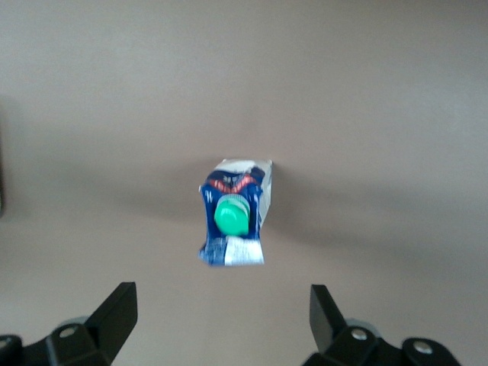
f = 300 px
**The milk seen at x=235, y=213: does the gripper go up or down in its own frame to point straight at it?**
Up.

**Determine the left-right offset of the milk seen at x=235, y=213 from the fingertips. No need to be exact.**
2 mm right.

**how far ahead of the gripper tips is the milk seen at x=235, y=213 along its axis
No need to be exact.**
About 100 mm.

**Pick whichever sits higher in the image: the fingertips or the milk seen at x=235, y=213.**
The milk seen at x=235, y=213.

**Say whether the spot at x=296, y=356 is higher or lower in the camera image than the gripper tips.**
Lower.

